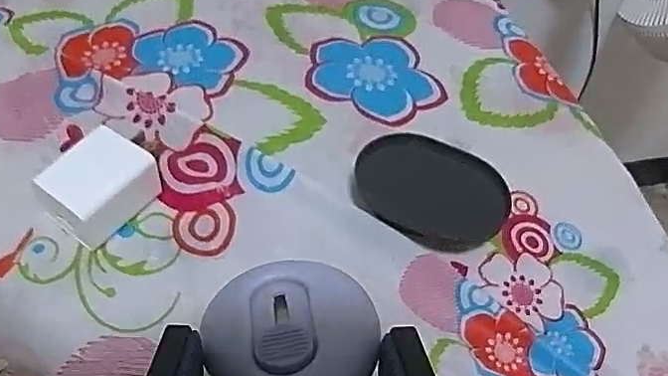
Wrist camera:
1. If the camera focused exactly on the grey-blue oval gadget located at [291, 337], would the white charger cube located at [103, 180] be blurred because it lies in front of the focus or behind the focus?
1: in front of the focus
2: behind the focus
2
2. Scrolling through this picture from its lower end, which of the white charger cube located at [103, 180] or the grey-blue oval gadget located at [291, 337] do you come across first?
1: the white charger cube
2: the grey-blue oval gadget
2
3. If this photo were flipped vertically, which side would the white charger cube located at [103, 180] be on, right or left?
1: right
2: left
2
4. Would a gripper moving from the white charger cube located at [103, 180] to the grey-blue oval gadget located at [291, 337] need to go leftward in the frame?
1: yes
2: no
2
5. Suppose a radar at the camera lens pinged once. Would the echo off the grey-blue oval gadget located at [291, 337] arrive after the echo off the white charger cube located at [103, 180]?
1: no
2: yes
1
